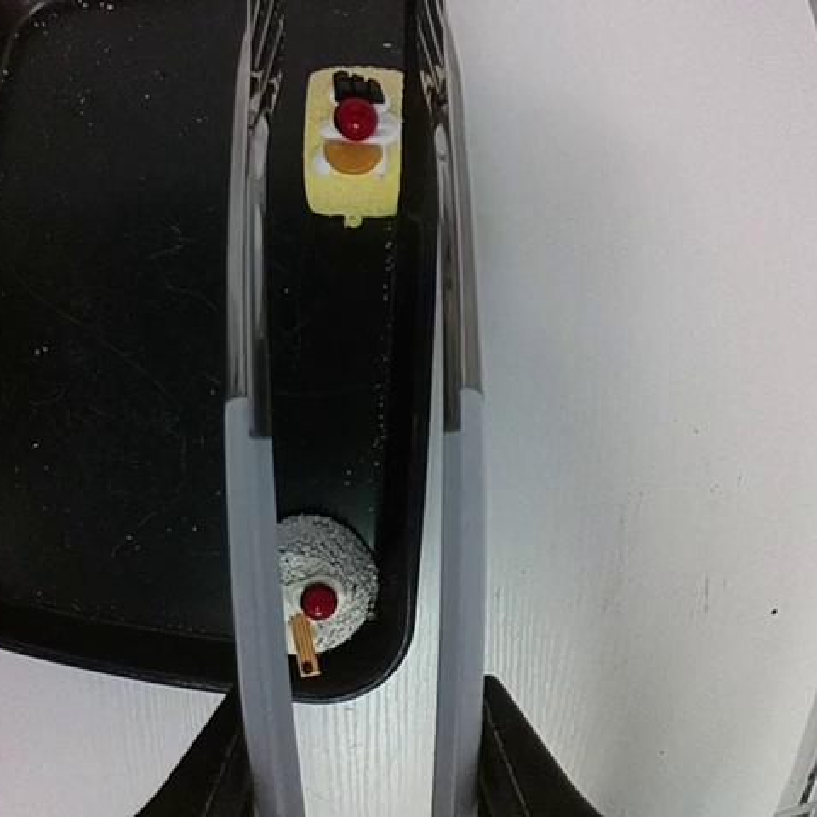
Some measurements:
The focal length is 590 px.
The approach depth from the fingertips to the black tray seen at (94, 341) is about 164mm.
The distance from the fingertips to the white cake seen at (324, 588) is 107mm.
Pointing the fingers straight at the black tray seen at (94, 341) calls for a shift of 118mm to the left and 11mm up.
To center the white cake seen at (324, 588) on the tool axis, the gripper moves 15mm to the left and 56mm down.
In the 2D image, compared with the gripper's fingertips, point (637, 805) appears lower.
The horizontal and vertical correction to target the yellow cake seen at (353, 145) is 4mm to the left and 86mm up.
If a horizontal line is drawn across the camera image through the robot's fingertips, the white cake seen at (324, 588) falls above it.
